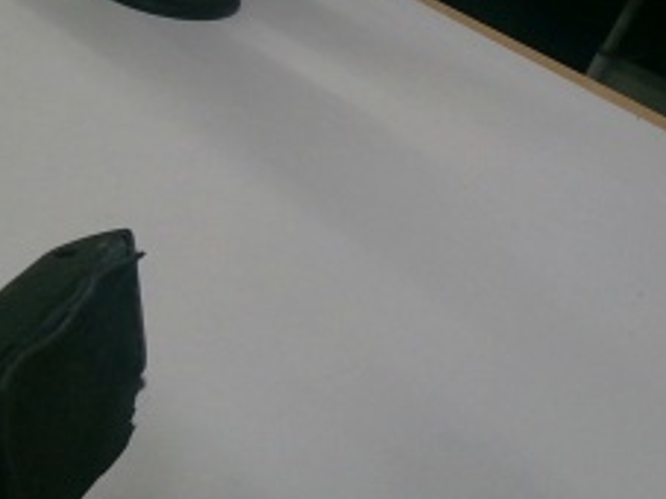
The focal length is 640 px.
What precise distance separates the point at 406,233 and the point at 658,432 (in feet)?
0.334

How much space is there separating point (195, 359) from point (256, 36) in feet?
0.703

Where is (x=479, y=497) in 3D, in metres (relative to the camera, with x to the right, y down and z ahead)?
(0.036, 0.060, 0.156)

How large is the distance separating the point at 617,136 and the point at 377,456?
28.5 centimetres

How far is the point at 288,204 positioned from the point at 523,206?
0.348ft

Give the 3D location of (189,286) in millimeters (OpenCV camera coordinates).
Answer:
(-41, 10, 183)

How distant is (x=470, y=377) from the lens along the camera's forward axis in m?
0.185

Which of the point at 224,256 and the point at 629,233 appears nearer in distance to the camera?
the point at 224,256

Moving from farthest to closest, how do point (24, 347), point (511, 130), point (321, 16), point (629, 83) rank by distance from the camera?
point (629, 83) → point (321, 16) → point (511, 130) → point (24, 347)

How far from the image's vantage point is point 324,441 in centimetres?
15.7

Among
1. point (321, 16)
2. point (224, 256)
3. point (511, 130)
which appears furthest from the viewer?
point (321, 16)

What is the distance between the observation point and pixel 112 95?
0.811 ft

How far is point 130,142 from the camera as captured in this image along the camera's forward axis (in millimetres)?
227

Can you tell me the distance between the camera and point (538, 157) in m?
0.309

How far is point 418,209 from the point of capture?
0.245 m

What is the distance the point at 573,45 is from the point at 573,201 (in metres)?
1.472

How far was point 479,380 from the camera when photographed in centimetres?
18.5

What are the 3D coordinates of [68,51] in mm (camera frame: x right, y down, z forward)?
(-109, -82, 264)

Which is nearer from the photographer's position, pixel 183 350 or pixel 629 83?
pixel 183 350

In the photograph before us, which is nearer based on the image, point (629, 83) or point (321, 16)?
point (321, 16)

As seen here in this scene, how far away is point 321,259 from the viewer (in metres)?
0.207

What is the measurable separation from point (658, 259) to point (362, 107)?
0.148m

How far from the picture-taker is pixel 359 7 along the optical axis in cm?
41.0
